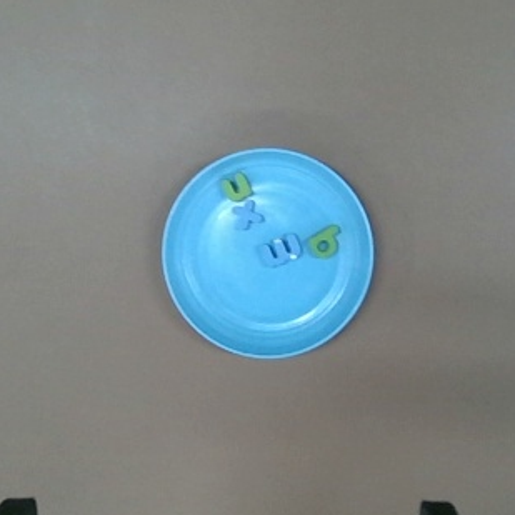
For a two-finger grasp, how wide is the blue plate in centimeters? Approx. 20.3 cm.
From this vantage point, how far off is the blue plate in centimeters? Approx. 63.8 cm.
